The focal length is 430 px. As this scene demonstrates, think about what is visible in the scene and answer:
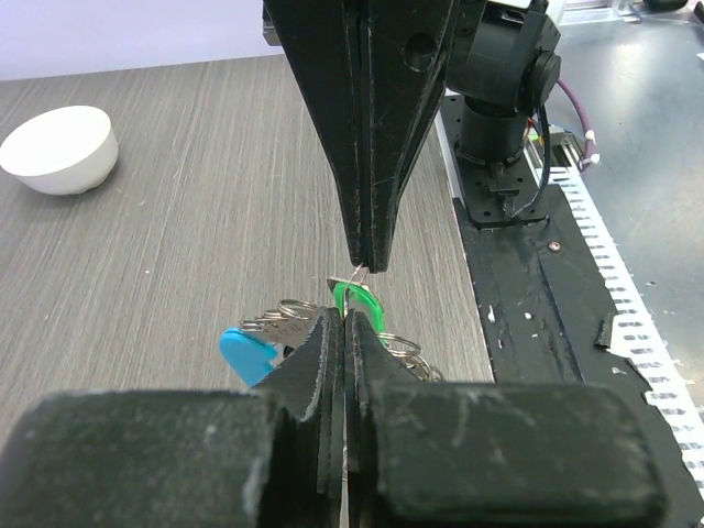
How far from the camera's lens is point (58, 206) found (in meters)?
0.458

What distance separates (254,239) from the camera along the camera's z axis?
0.409 m

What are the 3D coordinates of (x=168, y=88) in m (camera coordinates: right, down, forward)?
(-0.250, -0.241, 0.582)

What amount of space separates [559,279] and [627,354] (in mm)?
74

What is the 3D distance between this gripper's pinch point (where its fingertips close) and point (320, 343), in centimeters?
4.2

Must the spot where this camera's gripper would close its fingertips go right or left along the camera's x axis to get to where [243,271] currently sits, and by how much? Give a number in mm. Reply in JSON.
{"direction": "left", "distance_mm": 95}

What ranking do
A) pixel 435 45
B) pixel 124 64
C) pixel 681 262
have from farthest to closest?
pixel 124 64 → pixel 681 262 → pixel 435 45

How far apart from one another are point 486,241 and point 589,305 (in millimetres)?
97

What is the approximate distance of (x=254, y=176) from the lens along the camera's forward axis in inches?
18.17

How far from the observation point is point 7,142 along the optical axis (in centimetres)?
44.3

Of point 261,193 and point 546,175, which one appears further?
point 261,193

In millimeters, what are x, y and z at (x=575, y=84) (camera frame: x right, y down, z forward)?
(265, -217, 509)

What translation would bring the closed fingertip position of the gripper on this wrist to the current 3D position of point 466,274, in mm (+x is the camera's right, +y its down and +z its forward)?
(100, -11, 217)

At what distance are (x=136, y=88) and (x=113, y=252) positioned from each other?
0.976ft

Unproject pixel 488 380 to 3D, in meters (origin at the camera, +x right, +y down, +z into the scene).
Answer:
(0.098, 0.082, 0.311)

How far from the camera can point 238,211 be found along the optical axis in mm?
432

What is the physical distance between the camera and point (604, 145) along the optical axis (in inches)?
17.45

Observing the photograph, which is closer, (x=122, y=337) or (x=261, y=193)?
(x=122, y=337)

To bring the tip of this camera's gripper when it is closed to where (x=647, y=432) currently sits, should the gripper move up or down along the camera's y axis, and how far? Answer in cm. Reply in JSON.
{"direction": "down", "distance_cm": 9.0}

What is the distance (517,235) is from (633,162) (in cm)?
15.9

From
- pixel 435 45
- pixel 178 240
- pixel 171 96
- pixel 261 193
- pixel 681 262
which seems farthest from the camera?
pixel 171 96

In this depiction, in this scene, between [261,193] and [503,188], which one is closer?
[503,188]

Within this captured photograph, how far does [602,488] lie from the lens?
30mm

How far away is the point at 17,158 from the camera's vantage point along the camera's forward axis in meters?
0.444

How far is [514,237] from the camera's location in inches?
15.12

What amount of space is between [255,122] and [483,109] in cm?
27.3

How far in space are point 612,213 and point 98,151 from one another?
502 mm
